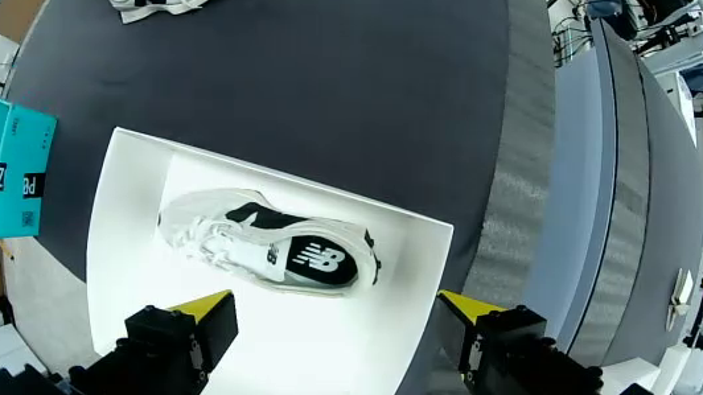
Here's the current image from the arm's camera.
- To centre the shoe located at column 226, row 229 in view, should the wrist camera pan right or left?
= left
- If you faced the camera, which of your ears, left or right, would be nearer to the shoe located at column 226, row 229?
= right
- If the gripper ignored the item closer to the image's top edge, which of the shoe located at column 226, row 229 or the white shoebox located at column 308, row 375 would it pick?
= the white shoebox
